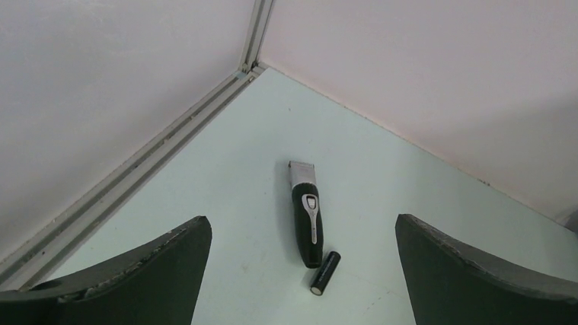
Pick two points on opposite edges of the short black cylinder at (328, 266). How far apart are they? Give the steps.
Actual size ≈ 6.6 cm
Endpoints: (314, 294), (336, 252)
Size in pixels = √((336 − 314)² + (294 − 252)²) = 47 px
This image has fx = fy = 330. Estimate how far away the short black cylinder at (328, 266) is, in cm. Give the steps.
Distance from the camera = focal length × actual size / size in pixels = 330 × 6.6 / 47 = 46.3 cm
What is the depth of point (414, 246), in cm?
12.5
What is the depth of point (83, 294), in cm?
6.6
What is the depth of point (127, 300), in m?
0.08
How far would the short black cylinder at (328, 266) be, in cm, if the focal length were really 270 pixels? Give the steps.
Distance from the camera = focal length × actual size / size in pixels = 270 × 6.6 / 47 = 37.9 cm
